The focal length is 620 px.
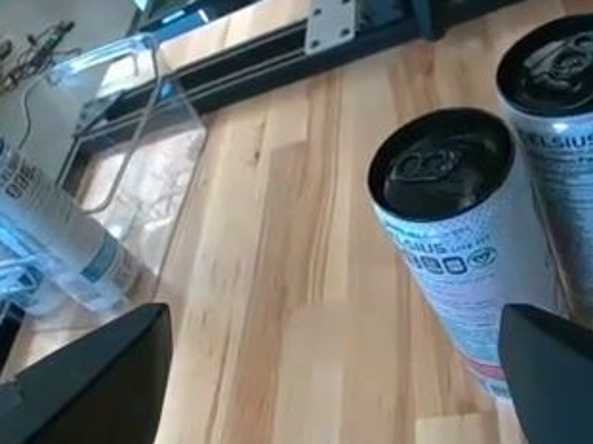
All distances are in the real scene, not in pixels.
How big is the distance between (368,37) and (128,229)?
279 mm

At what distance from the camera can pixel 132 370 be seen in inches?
3.33

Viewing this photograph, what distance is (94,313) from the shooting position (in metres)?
0.511

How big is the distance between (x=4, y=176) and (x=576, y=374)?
16.10 inches

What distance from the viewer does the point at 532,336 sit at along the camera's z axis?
3.75 inches

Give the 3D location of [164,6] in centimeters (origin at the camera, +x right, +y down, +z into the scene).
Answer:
(-38.3, -62.7, 179.3)

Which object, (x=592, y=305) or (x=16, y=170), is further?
(x=16, y=170)

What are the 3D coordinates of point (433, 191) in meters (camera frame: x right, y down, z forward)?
(0.048, -0.011, 0.219)

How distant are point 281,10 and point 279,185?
0.896 ft

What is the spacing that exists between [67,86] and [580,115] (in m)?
0.538

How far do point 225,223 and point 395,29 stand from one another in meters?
0.226

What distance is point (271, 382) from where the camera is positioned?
0.393 meters

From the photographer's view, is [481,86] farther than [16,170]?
Yes

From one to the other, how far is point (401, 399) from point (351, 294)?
3.31 inches

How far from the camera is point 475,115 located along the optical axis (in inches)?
9.09

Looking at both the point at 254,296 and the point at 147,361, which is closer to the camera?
the point at 147,361

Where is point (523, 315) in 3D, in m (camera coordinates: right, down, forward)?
(0.037, 0.015, 0.100)

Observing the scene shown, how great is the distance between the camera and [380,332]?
0.379 meters

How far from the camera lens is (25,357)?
20.62 inches

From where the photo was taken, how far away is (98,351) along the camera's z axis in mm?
82

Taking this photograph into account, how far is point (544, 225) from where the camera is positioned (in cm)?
25.2

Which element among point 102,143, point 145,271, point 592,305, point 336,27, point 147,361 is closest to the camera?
point 147,361

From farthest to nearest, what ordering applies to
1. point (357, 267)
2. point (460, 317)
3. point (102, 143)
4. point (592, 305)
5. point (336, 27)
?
1. point (102, 143)
2. point (336, 27)
3. point (357, 267)
4. point (592, 305)
5. point (460, 317)
